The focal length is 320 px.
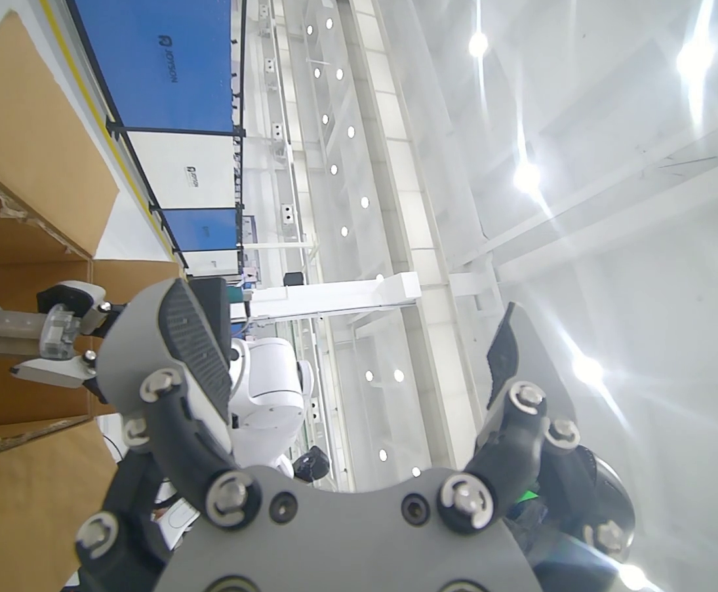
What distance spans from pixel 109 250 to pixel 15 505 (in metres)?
2.90

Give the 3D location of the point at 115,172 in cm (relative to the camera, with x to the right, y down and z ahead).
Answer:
(-212.3, -108.0, 255.1)

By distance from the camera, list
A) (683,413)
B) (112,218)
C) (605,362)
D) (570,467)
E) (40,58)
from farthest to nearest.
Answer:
(605,362) > (683,413) > (112,218) > (40,58) > (570,467)

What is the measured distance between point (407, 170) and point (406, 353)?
11.405 ft

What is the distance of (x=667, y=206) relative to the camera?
10.096 feet

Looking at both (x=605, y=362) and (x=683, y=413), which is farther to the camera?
(x=605, y=362)

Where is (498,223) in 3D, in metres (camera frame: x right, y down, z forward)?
(2.132, -1.105, 4.814)

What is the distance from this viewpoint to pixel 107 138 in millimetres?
2373

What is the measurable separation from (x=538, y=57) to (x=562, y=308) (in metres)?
3.35

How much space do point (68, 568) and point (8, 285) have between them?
0.39 metres

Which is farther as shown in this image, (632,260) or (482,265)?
(482,265)

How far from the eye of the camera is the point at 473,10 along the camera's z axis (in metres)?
4.59

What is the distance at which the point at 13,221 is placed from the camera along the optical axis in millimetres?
303

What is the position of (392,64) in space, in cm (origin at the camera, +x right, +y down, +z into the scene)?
(67.7, -472.9, 616.8)

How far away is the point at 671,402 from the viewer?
314.7cm

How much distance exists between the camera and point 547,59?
3.84 m

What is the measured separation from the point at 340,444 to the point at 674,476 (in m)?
5.67

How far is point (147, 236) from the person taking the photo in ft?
11.25

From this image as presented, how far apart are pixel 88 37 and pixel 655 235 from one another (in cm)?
521.0

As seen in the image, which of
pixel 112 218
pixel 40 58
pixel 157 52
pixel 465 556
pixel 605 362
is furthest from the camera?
pixel 605 362

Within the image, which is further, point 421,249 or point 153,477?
point 421,249

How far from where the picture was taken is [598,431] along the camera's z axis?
3.89 m

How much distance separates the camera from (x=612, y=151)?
346.9cm
